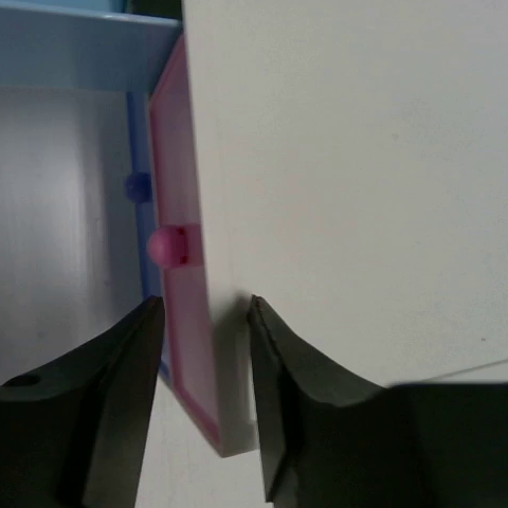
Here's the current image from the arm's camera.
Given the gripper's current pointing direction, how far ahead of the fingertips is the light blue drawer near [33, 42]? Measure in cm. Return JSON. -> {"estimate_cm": 7.7}
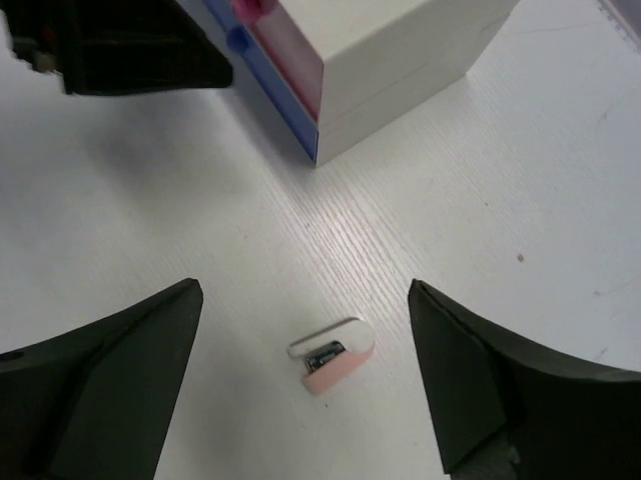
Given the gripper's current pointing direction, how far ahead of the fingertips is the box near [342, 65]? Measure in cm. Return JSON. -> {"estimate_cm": 11.8}
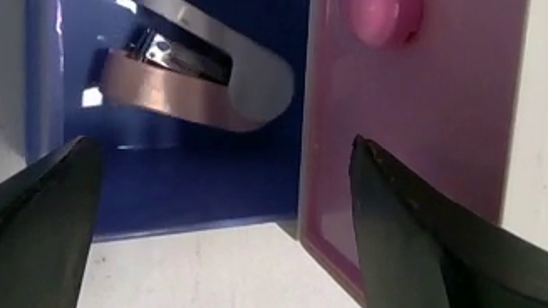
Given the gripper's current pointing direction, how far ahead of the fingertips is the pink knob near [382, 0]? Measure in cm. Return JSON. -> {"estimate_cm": 2.0}
